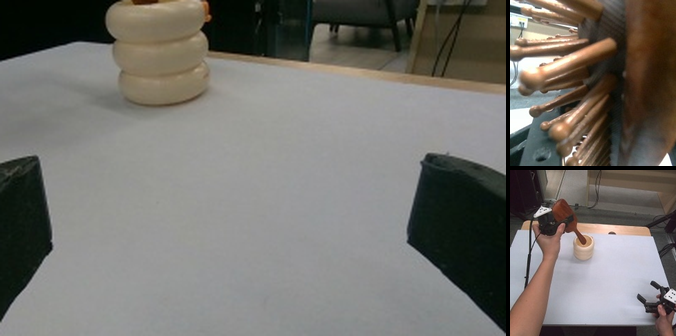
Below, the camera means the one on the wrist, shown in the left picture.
width of the holder at (161, 53) in scene: 9.7 centimeters
nearer the camera, the bare worktop at (268, 182) or the holder at (161, 53): The bare worktop
